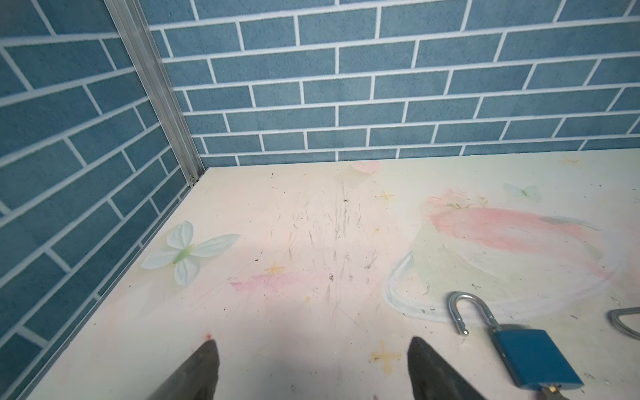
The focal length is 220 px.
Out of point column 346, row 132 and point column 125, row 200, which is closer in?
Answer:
Point column 125, row 200.
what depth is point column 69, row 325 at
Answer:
26.8 centimeters.
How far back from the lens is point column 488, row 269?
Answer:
23.8 centimeters.
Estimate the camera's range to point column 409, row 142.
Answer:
45.0 centimeters.
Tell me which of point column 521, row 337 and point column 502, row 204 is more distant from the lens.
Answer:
Point column 502, row 204.
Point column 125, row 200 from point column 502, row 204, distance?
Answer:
55.4 centimeters.
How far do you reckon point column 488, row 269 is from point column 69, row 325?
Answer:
48.4 centimeters.
